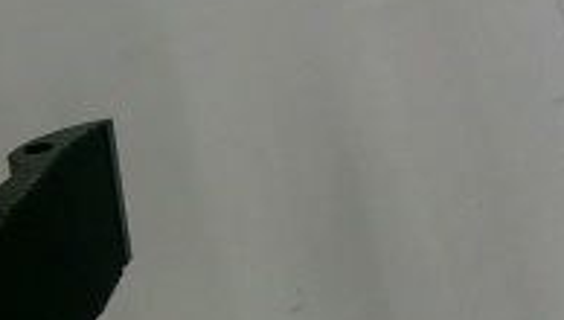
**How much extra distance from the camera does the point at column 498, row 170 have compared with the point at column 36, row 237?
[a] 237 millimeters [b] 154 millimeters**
[b]

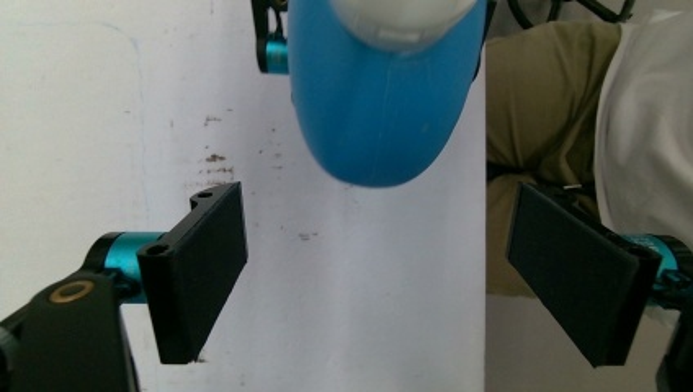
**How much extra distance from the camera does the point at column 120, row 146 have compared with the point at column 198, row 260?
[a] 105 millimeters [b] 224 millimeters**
[b]

